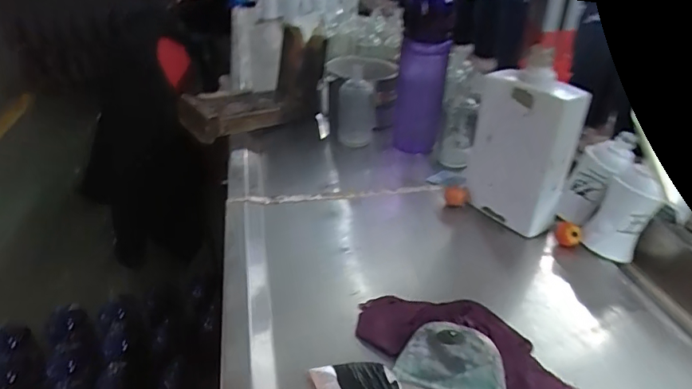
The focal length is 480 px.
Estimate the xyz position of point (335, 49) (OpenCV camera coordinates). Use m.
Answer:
(-0.025, -0.340, 1.124)

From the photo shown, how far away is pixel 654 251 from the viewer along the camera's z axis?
22.20 inches

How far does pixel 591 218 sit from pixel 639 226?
52mm

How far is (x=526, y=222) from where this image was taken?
21.98 inches

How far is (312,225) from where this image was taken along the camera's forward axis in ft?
2.016

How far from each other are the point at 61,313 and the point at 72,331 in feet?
0.155

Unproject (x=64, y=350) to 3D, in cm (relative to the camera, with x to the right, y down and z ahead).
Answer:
(-56.9, 31.6, 96.8)

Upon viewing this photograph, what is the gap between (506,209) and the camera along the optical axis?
582mm

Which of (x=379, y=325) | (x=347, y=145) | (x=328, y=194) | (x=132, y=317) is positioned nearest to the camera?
(x=379, y=325)

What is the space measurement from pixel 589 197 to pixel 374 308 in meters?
0.315

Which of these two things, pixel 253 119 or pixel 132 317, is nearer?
pixel 253 119

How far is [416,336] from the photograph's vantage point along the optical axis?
15.77 inches

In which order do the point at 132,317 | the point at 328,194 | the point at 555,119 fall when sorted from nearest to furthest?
1. the point at 555,119
2. the point at 328,194
3. the point at 132,317

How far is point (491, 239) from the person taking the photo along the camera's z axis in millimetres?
581

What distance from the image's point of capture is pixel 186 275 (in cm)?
143.4

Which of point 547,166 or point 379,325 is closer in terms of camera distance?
point 379,325

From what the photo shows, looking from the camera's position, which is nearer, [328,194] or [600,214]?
[600,214]

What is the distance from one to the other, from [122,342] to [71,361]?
0.309 feet

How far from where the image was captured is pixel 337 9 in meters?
1.686

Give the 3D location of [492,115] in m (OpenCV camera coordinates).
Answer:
(0.173, -0.094, 0.566)

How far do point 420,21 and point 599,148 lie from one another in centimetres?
29.3

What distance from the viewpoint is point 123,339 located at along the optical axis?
100.2 cm

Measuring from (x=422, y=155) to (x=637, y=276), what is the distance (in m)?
0.330
